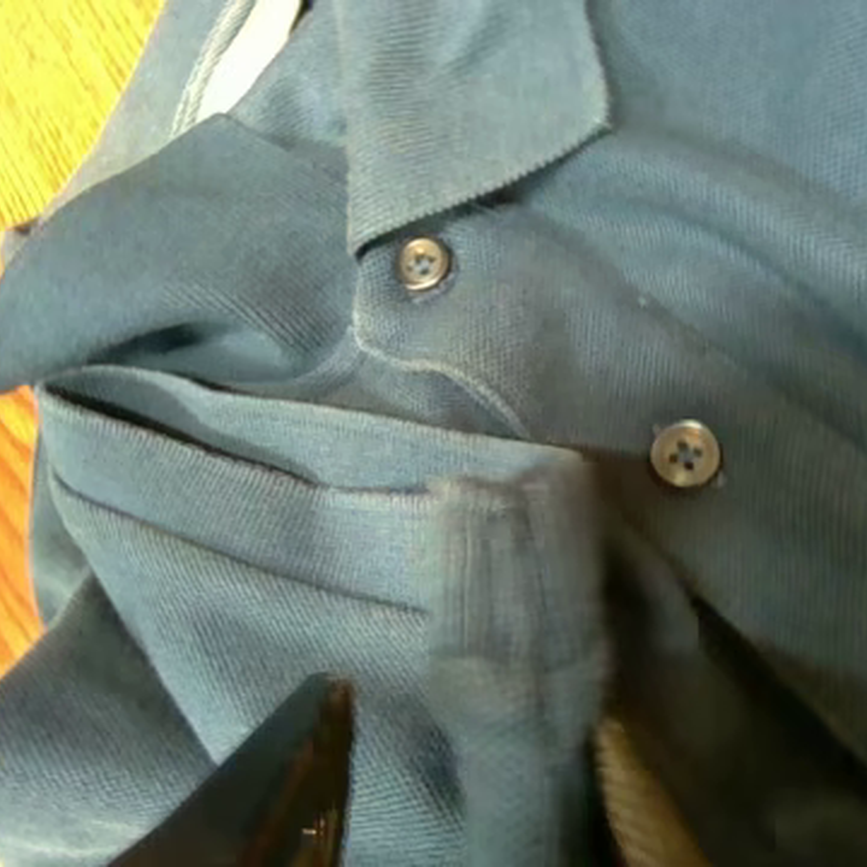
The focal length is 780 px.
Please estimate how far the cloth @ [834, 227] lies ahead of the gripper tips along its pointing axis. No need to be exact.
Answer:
0.05m.
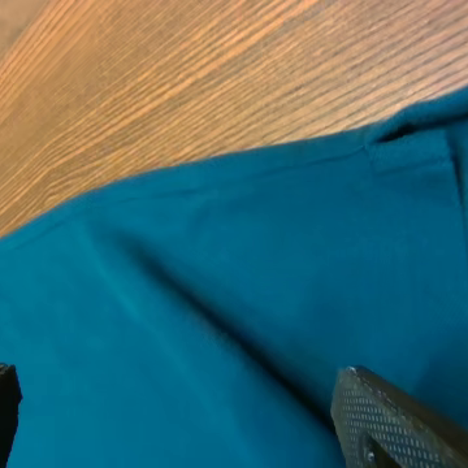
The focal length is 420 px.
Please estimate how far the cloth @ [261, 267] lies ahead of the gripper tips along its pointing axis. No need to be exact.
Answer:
0.09m.
